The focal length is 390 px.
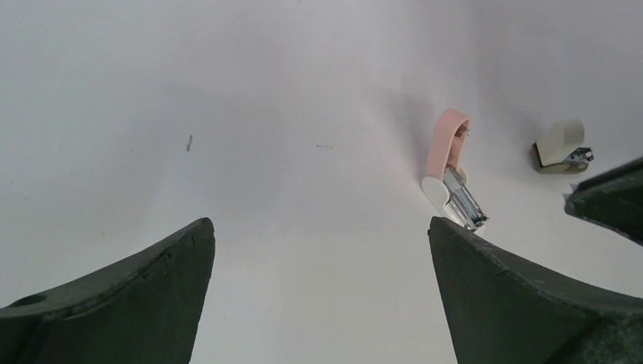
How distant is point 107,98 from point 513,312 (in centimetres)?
28.1

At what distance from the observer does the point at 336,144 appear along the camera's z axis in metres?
0.307

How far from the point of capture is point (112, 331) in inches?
3.09

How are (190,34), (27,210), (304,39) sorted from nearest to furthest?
(27,210)
(190,34)
(304,39)

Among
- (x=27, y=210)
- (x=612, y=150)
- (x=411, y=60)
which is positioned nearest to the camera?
(x=27, y=210)

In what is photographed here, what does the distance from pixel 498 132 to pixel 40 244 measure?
0.368 m

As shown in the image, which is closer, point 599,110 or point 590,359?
point 590,359

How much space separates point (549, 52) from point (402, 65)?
188mm

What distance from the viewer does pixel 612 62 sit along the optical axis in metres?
0.438

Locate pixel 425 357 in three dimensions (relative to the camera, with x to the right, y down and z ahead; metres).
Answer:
(0.074, 0.125, 0.271)

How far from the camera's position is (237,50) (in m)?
0.310

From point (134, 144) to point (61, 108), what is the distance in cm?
5.3

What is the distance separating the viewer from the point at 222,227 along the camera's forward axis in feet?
0.861

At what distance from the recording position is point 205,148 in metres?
0.277

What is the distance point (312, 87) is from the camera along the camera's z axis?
317 mm

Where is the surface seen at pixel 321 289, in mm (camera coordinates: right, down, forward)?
(0, 75, 267)

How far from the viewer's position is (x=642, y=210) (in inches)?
8.16

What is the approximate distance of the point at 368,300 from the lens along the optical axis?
10.76 inches

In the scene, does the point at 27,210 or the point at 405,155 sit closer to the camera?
the point at 27,210

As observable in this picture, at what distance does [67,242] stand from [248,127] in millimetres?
139

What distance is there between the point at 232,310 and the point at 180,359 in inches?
5.39

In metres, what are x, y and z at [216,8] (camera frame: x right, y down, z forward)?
(-0.086, -0.143, 0.317)

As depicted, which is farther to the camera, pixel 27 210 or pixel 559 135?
pixel 559 135
